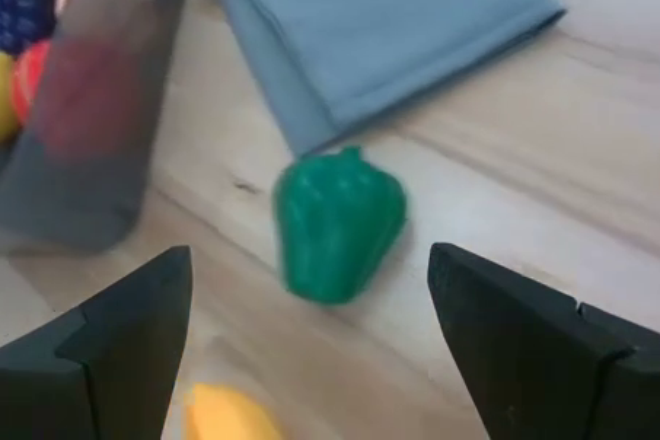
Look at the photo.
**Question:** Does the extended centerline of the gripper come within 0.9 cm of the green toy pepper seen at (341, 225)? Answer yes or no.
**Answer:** No.

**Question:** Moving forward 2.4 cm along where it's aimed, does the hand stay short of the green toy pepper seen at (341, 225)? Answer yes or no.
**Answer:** Yes.

